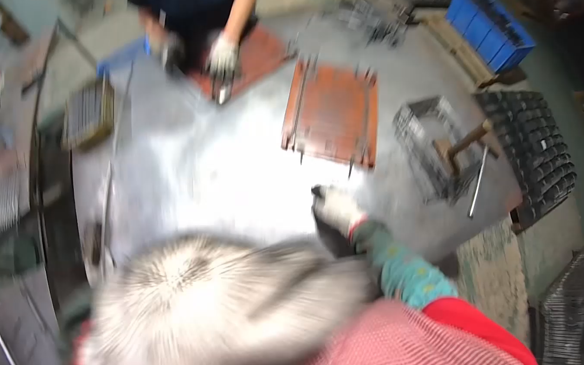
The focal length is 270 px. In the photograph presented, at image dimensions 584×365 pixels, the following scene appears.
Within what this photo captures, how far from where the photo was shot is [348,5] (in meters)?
0.855

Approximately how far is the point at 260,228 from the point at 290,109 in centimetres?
32.1

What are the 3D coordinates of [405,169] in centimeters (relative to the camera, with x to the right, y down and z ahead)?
(30.4, -3.8, 66.6)

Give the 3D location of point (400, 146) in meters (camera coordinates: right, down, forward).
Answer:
(0.299, -0.103, 0.690)

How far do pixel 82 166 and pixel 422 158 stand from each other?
996mm

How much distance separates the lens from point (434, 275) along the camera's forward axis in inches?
13.83

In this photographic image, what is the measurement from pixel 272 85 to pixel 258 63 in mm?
97

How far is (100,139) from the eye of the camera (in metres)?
0.653

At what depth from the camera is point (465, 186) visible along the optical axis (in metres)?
0.646

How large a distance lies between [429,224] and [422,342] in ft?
1.626

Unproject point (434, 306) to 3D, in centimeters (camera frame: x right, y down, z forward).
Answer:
(19.1, 15.7, 28.7)

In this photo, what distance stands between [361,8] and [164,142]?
84.7cm

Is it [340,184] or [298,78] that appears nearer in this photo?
[340,184]

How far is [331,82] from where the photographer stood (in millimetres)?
727

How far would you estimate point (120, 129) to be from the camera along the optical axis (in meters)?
0.691

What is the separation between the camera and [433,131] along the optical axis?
67.7cm

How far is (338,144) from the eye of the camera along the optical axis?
26.27 inches

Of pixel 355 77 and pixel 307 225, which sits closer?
pixel 307 225

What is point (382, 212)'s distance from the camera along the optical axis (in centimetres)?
63.1

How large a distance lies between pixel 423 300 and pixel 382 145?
0.448 m
